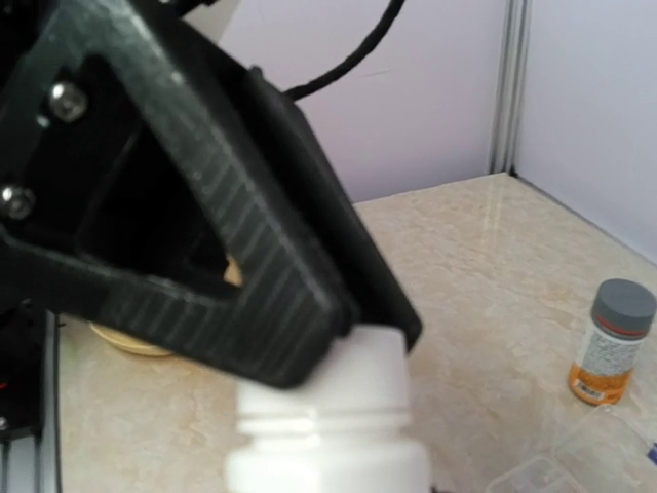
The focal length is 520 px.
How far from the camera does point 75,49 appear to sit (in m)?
0.081

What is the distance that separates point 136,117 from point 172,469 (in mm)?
369

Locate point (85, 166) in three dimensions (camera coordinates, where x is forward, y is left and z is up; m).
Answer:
(0.090, 0.043, 0.015)

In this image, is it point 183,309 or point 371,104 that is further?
point 371,104

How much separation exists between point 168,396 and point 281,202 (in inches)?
16.94

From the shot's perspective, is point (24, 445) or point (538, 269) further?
point (538, 269)

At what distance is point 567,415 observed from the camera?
42.3 centimetres

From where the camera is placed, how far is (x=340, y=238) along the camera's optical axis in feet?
0.353

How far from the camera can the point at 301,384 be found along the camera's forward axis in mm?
72

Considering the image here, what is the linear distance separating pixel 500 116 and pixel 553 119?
10.2cm

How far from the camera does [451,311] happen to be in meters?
0.554

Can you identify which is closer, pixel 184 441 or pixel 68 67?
pixel 68 67

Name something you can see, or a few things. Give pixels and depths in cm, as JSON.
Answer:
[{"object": "small vial", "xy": [326, 447], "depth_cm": 6.8}, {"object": "bottle", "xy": [607, 347], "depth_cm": 39.5}]

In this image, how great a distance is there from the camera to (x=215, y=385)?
0.470 m

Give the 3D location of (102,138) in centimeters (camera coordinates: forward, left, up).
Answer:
(9.0, 4.0, 2.0)

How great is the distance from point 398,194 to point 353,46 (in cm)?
23.1

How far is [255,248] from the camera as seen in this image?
0.231 ft

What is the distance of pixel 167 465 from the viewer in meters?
0.394
